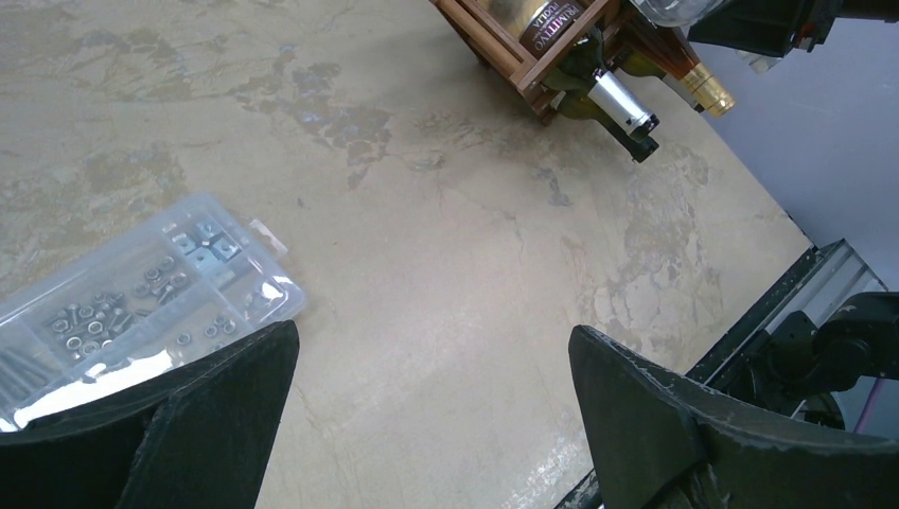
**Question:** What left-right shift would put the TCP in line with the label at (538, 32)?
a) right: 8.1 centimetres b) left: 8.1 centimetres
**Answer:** a)

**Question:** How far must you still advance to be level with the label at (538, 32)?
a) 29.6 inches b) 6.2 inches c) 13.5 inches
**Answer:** c)

